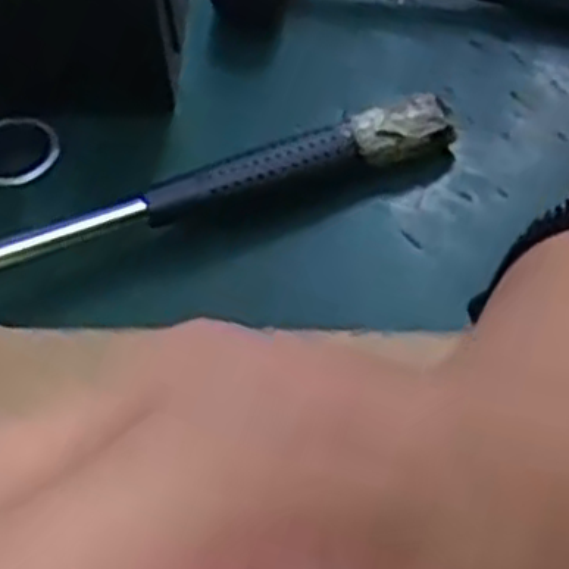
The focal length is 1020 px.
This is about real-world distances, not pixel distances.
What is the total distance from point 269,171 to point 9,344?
123 mm

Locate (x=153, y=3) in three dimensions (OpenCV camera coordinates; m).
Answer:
(-0.054, -0.116, 0.422)

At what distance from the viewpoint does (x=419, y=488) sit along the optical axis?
0.124 m

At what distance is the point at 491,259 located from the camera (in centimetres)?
41.8

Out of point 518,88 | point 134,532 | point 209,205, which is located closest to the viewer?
point 134,532

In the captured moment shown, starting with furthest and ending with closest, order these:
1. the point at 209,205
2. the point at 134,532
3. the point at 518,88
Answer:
1. the point at 518,88
2. the point at 209,205
3. the point at 134,532

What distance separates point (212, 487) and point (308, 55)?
0.412m

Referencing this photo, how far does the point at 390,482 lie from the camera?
122 millimetres

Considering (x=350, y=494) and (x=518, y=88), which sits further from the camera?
(x=518, y=88)

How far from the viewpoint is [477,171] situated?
435 millimetres

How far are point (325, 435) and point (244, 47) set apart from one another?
1.337ft

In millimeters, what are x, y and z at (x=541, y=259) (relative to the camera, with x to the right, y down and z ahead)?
(65, -6, 254)

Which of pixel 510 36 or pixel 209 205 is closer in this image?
pixel 209 205

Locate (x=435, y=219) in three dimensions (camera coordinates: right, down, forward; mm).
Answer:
(63, -27, 424)

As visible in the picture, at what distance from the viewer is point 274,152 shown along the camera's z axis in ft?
1.378

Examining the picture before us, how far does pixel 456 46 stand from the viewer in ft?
1.584

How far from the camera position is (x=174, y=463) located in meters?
0.118

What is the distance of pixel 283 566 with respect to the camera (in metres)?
0.116

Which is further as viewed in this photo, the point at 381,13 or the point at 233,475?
the point at 381,13

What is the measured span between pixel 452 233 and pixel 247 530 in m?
0.317

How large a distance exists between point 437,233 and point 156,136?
0.145 m

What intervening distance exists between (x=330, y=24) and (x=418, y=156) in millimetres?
108

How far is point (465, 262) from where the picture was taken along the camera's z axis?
41.8 centimetres
